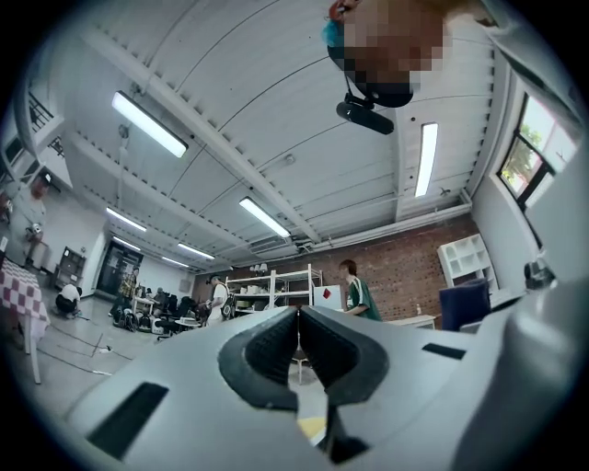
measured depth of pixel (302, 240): 3.56 m
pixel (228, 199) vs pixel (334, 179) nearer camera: Pixel (334, 179)
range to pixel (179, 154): 1.17 m
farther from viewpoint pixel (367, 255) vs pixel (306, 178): Pixel (367, 255)
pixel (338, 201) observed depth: 2.49 m
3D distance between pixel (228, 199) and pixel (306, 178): 1.49 m
